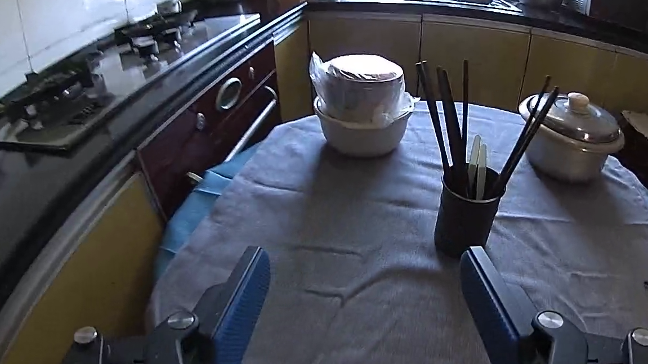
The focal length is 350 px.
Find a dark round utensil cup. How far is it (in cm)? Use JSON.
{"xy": [464, 223], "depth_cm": 40.2}
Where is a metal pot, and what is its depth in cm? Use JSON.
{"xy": [570, 149], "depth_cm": 51.4}
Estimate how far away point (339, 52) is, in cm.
128.1
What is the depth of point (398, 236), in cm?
47.4
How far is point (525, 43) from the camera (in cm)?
116.2
